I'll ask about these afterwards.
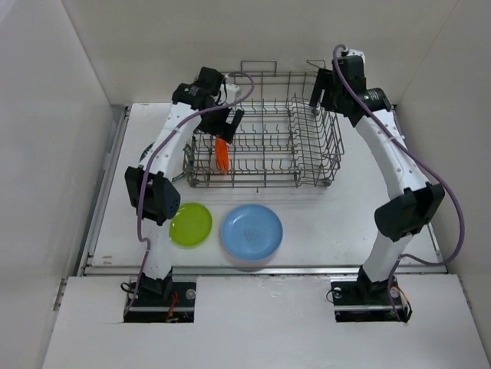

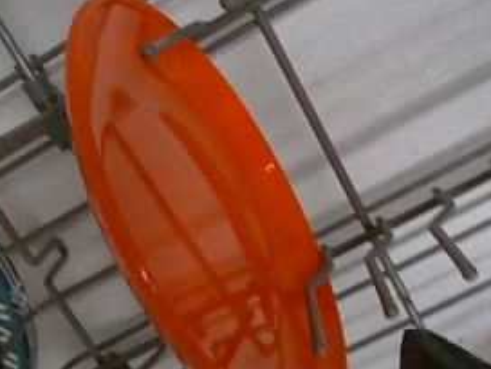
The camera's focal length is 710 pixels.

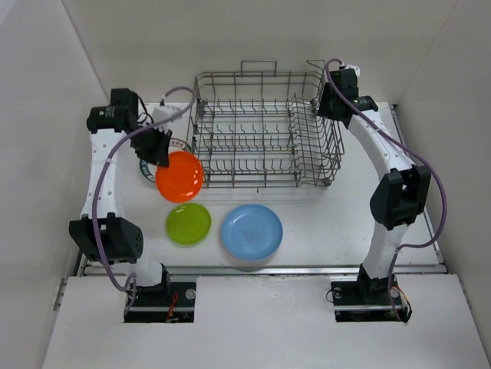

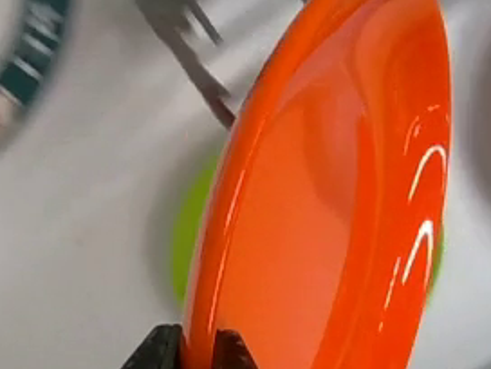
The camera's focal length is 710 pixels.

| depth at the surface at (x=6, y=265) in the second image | 32 cm |
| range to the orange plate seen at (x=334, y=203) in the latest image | 20 cm |
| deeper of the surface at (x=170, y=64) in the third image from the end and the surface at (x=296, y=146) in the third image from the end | The surface at (x=296, y=146) in the third image from the end |
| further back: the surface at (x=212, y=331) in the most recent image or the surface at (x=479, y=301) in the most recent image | The surface at (x=479, y=301) in the most recent image |
